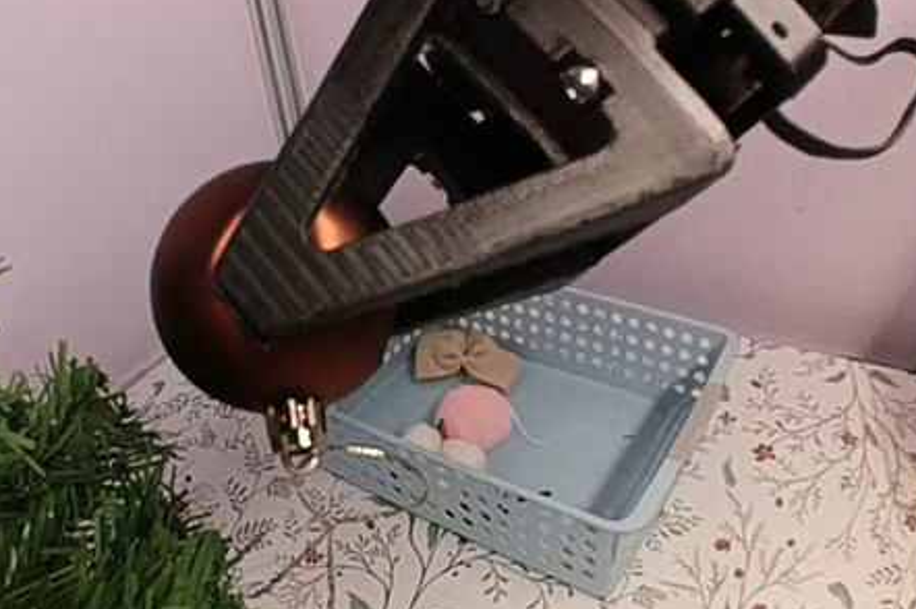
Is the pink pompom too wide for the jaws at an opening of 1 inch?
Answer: yes
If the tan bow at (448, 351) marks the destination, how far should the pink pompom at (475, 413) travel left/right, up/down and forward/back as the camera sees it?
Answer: 0.3 inches to the left, 1.6 inches up and 4.3 inches forward
